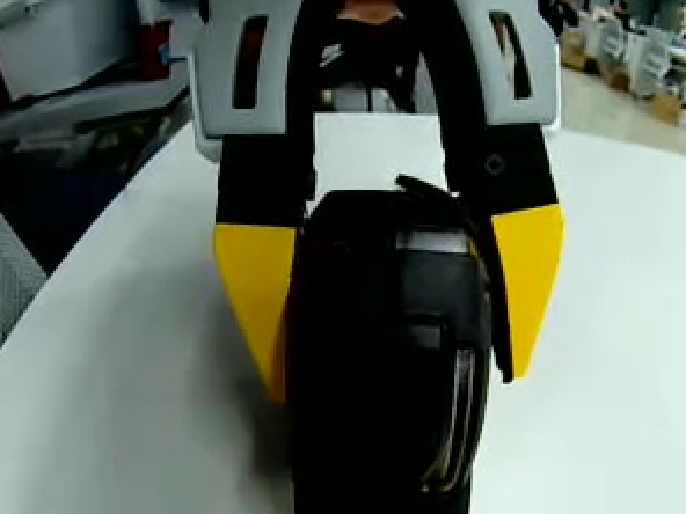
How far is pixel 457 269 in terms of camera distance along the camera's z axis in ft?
0.348

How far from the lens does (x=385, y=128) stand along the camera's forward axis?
463mm

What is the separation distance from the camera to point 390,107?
0.910 metres

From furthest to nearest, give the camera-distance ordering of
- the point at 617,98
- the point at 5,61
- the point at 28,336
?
1. the point at 617,98
2. the point at 5,61
3. the point at 28,336

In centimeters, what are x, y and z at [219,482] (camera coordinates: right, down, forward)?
(-4.3, 7.3, 14.7)

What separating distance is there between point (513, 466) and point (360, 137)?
34.5 cm

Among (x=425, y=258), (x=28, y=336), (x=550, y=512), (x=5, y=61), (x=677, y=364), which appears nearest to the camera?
(x=425, y=258)

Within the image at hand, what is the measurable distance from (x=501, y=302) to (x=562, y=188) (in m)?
0.254

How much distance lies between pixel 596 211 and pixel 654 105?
12.182 feet

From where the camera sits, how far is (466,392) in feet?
0.331

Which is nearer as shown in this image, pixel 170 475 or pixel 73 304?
pixel 170 475

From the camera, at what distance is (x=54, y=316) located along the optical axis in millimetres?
222

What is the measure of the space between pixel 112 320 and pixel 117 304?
0.51 inches

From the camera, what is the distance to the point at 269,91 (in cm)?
11.8

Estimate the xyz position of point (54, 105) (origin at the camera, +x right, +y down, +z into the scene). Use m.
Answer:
(-0.692, -0.388, 1.001)

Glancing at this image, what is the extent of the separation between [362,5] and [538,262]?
0.327ft

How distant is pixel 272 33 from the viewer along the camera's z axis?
0.116 metres

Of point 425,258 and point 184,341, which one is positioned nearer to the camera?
point 425,258

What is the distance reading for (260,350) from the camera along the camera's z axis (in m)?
0.125

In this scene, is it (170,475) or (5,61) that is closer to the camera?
(170,475)

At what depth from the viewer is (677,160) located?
1.449 feet

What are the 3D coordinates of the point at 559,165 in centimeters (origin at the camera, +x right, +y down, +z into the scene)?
(17.7, -8.1, 37.7)

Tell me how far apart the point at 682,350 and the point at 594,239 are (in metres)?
0.100
